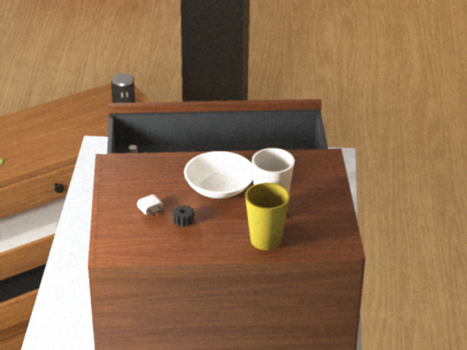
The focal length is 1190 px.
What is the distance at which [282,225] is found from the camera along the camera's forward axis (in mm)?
1951

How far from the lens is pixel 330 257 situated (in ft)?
6.414

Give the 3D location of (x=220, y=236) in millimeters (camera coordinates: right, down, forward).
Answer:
(-21, 103, 1996)

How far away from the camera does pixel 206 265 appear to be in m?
1.941

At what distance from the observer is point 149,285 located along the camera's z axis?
77.15 inches

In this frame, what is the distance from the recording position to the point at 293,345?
2.059 metres

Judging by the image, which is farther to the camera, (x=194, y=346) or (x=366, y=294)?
(x=366, y=294)

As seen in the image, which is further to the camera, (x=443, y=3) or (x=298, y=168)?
(x=443, y=3)

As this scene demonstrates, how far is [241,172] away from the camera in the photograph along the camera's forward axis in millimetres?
2118

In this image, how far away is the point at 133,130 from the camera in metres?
2.365

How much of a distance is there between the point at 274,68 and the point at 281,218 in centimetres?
282.7

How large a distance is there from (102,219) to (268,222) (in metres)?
0.299

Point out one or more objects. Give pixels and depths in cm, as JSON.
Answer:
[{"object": "cup", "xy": [266, 214], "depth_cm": 191.2}, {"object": "plug", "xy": [150, 205], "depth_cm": 203.4}]

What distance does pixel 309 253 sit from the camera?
1963 mm

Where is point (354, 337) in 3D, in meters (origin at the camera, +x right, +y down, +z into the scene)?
(0.210, 0.283, 2.061)

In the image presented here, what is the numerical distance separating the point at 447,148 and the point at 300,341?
2.355 m

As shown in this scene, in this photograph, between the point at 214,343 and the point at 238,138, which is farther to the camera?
the point at 238,138

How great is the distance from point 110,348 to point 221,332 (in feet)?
0.632
